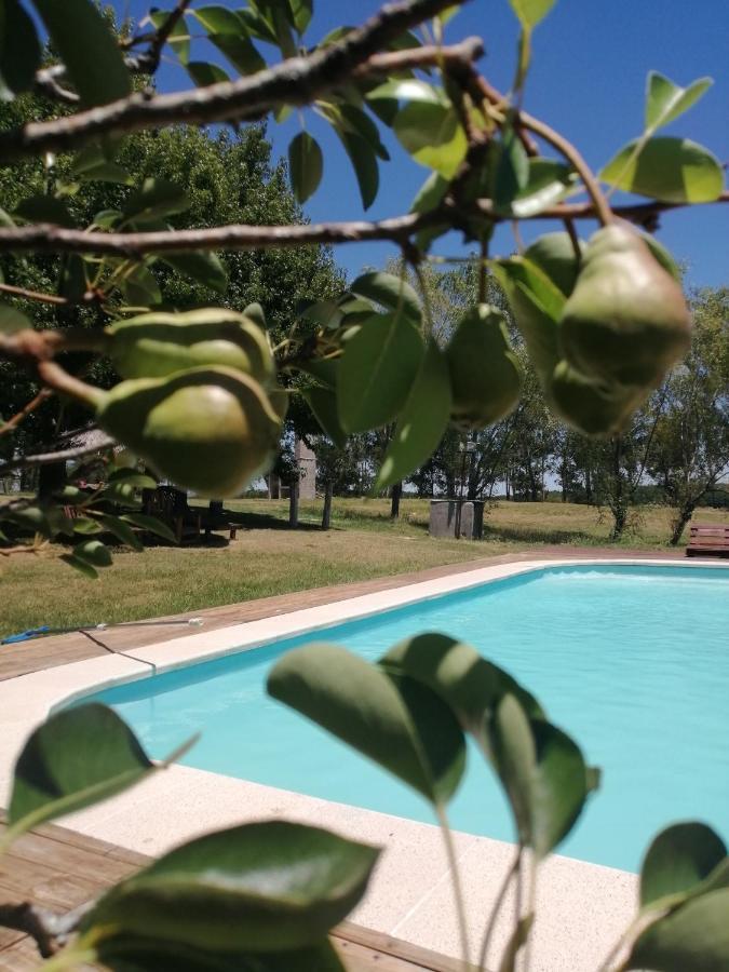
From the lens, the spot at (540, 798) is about 43 centimeters away.
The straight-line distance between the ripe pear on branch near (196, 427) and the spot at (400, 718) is 13 centimeters.
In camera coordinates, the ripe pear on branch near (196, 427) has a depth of 41 centimeters.
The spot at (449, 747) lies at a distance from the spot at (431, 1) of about 26 centimeters.
